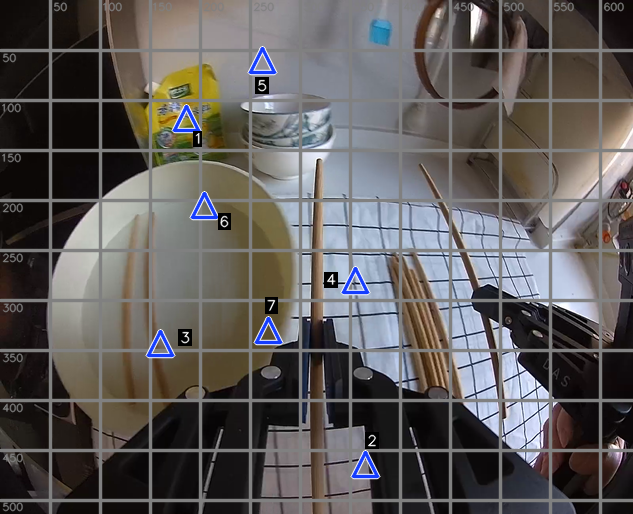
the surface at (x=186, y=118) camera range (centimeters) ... 29.2
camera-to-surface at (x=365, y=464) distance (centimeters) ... 17.5
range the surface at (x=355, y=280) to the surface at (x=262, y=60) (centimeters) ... 35.0
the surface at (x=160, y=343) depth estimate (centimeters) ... 19.2
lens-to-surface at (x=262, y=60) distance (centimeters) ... 26.0
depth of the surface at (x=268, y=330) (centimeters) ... 21.6
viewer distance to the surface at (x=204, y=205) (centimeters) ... 27.8
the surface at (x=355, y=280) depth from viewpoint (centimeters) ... 27.9
